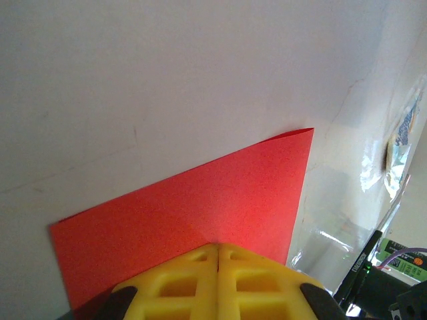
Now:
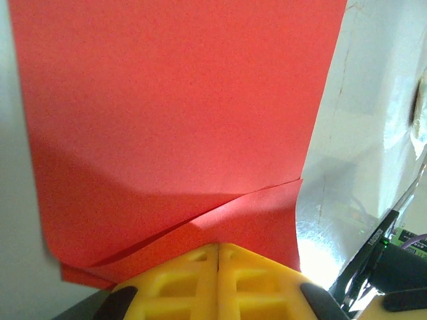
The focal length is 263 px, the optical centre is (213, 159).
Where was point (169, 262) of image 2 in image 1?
on the gripper
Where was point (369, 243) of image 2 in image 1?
[353, 270]
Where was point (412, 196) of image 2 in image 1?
[398, 205]
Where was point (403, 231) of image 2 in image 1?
[389, 241]
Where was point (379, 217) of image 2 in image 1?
[361, 245]
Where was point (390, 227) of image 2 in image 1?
[374, 247]
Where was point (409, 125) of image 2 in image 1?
[383, 171]
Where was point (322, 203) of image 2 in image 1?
hidden
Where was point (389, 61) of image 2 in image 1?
[350, 163]
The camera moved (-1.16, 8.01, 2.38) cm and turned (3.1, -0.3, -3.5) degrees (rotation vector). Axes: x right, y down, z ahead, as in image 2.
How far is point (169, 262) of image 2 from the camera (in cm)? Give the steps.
Same point in image 1: it moves with the camera, so can't triangulate
Depth by eye ≈ 7.7 cm
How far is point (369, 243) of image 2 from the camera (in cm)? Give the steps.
Same point in image 1: (353, 270)
Lens distortion: small
Corrected for the turn = (353, 270) rotated by (-3.1, 0.3, 3.5) degrees = (351, 296)
Disparity in y = 296 − 243 = 53 px
Pixels from centre = 296 − 159 = 137 px
Depth = (focal length × move down − pixels from centre × move ahead) / disparity = (263 × 8.01 − 137 × 2.38) / 53 = (2106.63 − 326.06) / 53 = 1780.57 / 53 = 33.6 cm
